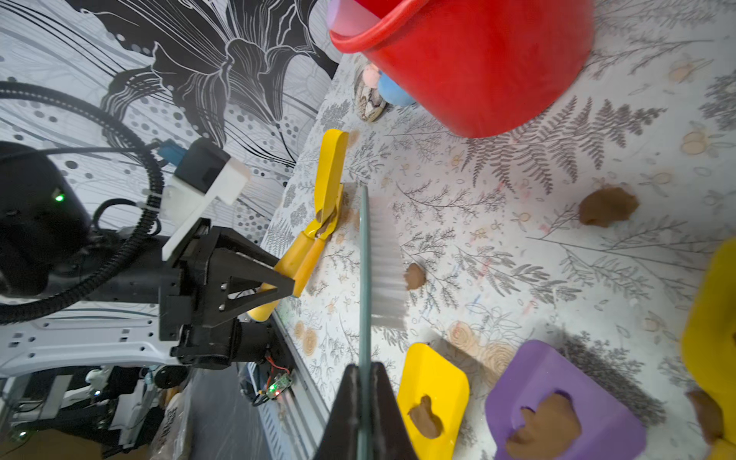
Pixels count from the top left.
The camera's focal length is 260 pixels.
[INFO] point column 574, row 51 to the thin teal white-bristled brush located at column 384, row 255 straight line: 0.252 m
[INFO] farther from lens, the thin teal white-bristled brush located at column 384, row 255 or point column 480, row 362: point column 480, row 362
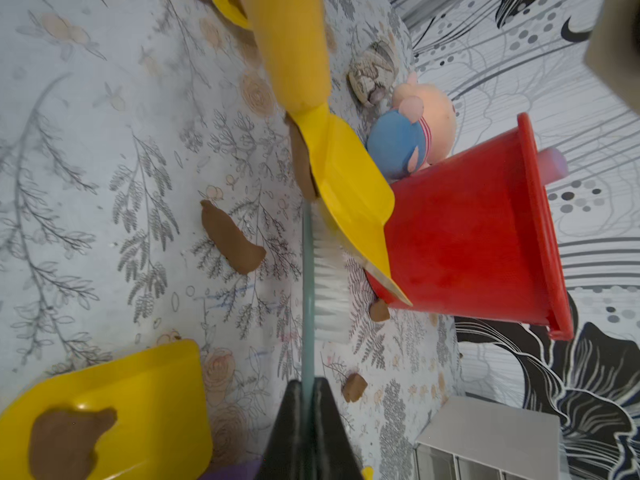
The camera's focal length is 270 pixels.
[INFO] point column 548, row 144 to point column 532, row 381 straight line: 0.421 m
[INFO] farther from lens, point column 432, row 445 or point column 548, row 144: point column 548, row 144
